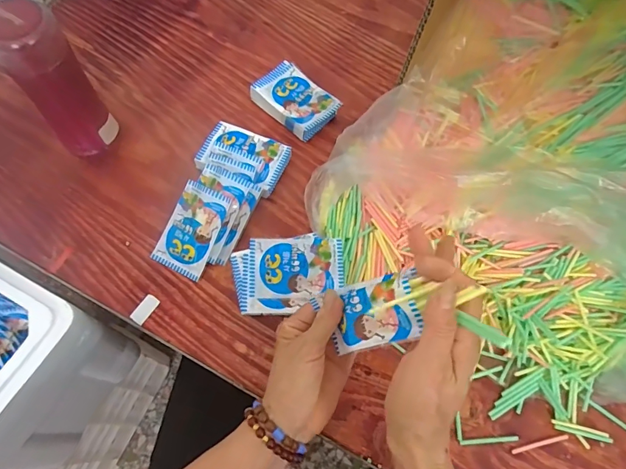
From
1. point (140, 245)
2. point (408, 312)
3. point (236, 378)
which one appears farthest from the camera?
point (140, 245)

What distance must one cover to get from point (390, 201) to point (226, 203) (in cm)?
19.2

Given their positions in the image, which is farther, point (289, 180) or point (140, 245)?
point (289, 180)

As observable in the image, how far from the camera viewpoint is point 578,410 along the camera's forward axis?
1.412 feet

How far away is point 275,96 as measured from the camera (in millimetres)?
567

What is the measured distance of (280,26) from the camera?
65.1cm

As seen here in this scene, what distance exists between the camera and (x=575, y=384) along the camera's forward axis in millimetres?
436

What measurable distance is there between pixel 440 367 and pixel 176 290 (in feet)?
1.033

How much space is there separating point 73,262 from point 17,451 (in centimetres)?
21.3

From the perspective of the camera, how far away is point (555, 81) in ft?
1.633

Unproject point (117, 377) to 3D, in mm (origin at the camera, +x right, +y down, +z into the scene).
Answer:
(-282, 207, 592)

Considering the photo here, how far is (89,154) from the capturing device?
0.516m

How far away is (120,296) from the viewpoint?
0.464 m

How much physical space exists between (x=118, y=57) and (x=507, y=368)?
670 mm

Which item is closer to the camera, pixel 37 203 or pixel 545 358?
pixel 545 358

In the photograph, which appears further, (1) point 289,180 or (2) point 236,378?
(1) point 289,180

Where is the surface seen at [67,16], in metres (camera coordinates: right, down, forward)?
(-0.387, -0.343, 0.646)

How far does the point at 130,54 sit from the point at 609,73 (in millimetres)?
641

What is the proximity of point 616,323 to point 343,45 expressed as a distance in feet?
1.702

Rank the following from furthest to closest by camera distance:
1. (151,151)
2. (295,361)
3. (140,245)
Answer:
(151,151) → (140,245) → (295,361)

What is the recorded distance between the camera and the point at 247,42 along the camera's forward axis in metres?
0.638

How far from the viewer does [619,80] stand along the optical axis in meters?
0.481

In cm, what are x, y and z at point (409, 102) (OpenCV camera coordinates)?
(11.5, -15.7, 48.9)
